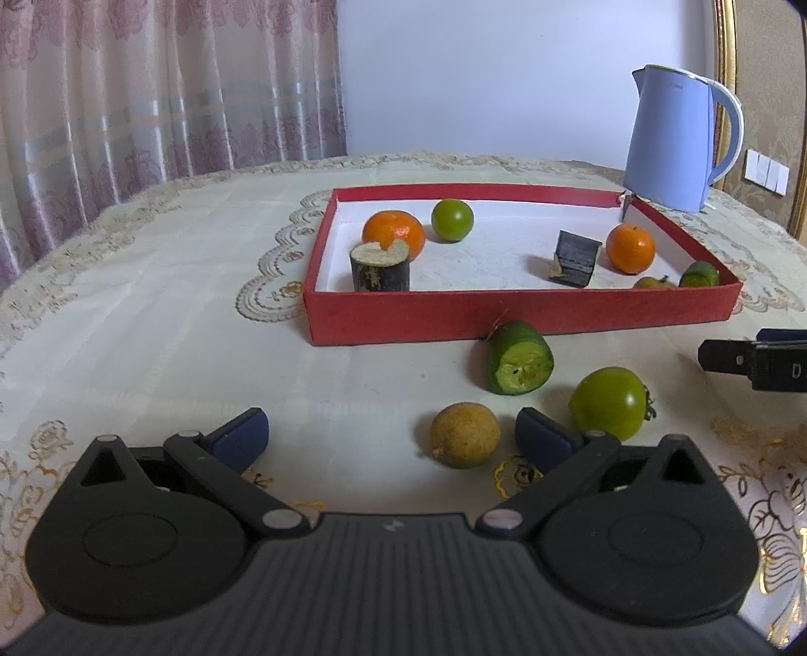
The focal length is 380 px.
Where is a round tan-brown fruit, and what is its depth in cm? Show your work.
Pixel: (465, 435)
Opposite edges: (428, 429), (499, 441)
Apparent size = √((499 - 428)² + (441 - 429)²) = 72 px
Actual size ≈ 2.6 cm
Distance from the camera = focal length · actual size / apparent size = 380 · 2.6 / 72 = 13.7 cm
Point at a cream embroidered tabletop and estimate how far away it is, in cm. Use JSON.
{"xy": [152, 313], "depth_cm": 22.9}
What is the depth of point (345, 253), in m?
0.283
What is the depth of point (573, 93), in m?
0.868
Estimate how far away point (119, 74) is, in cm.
51.2
